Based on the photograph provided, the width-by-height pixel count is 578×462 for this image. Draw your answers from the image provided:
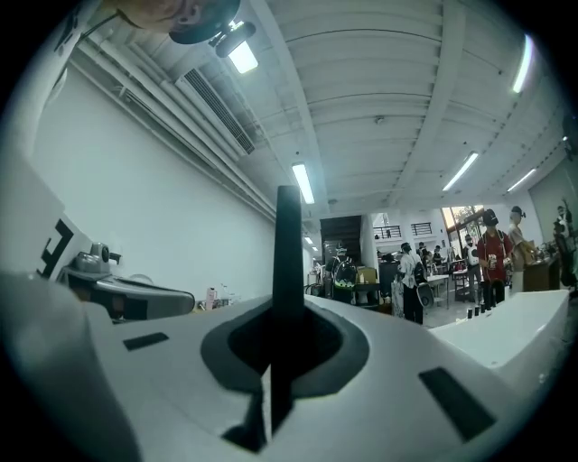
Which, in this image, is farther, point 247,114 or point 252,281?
point 252,281

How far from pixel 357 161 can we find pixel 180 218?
107.43 inches

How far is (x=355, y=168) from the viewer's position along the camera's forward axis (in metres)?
2.17

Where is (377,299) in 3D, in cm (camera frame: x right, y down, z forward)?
(205.2, 167.9, 263.6)

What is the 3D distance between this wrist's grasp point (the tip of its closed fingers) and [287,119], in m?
1.90

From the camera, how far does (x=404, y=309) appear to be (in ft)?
6.29

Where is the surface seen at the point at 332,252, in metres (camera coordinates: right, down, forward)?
(1.167, 0.664, 3.509)

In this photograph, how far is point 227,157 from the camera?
1.61m

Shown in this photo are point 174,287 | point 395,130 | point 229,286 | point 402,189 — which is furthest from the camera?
point 402,189

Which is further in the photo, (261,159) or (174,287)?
(261,159)

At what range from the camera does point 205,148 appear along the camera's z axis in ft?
4.56

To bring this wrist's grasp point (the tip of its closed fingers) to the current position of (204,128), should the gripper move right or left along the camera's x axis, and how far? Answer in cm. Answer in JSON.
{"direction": "left", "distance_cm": 97.7}

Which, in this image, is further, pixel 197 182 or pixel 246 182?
pixel 246 182

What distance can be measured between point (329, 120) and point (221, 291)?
110.58 inches

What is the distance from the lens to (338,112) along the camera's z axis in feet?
4.18

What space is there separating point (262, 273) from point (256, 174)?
2187mm

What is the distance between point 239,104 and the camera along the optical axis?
1195mm

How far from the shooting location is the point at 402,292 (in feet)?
6.77

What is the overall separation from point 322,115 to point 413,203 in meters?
3.36

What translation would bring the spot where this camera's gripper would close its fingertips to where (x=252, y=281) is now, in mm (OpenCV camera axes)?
(-752, 1077, 2541)

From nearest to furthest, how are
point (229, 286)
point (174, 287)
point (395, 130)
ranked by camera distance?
point (174, 287)
point (395, 130)
point (229, 286)

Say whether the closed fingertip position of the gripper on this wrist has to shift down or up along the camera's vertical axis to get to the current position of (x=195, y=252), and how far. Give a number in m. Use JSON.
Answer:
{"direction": "down", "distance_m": 0.267}

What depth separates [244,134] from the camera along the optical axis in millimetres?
1440

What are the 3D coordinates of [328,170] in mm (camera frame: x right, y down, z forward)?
(701, -1015, 2287)

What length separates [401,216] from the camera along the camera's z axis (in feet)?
9.58

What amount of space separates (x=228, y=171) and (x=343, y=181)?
212.8 cm

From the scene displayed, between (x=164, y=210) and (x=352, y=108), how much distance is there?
8.008 ft
